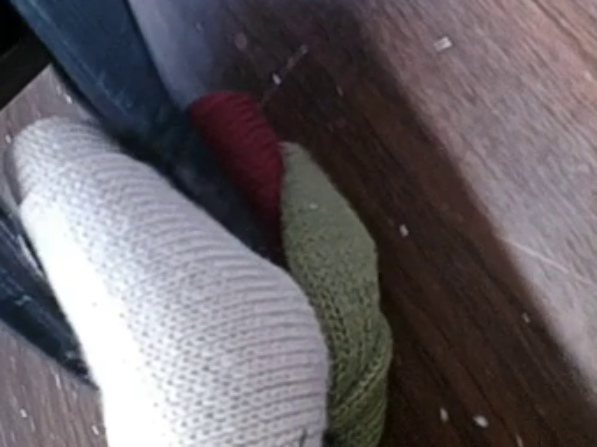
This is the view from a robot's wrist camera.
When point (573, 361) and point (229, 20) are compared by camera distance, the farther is point (229, 20).
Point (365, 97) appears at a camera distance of 114 mm.
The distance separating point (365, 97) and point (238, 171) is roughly 28 mm.
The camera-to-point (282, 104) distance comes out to 128 mm.
